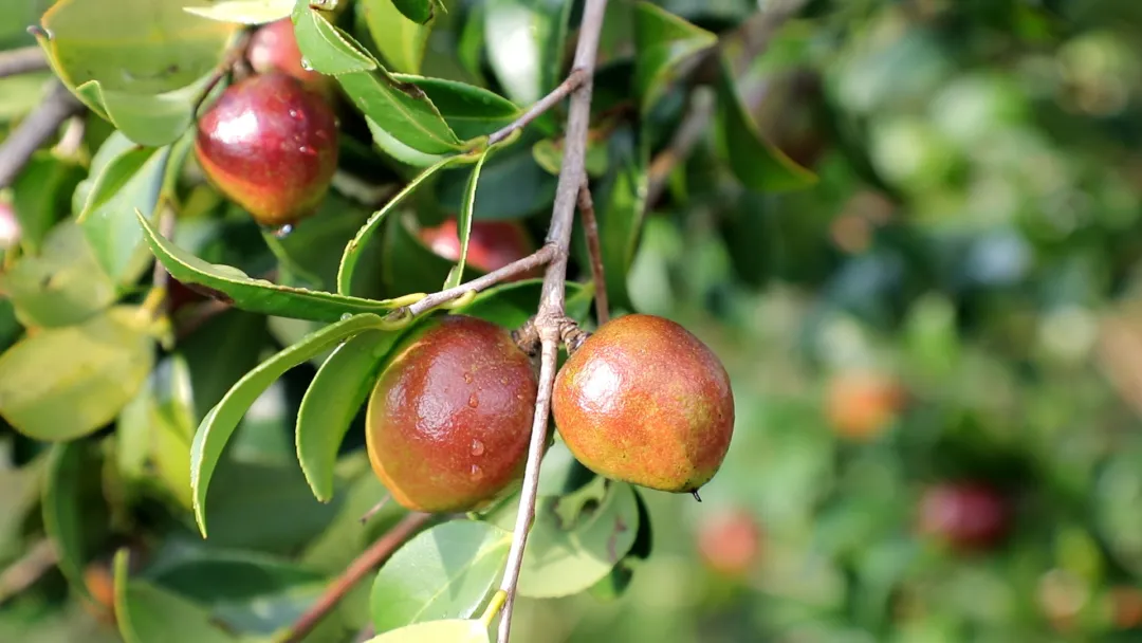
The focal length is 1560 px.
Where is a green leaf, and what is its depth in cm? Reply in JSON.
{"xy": [252, 287], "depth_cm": 27.7}
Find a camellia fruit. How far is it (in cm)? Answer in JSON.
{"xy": [453, 416], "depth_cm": 29.2}
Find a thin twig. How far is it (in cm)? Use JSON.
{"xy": [485, 280], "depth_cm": 29.2}
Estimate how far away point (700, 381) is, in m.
0.286
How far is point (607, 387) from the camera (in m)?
0.281
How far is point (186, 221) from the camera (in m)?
0.403
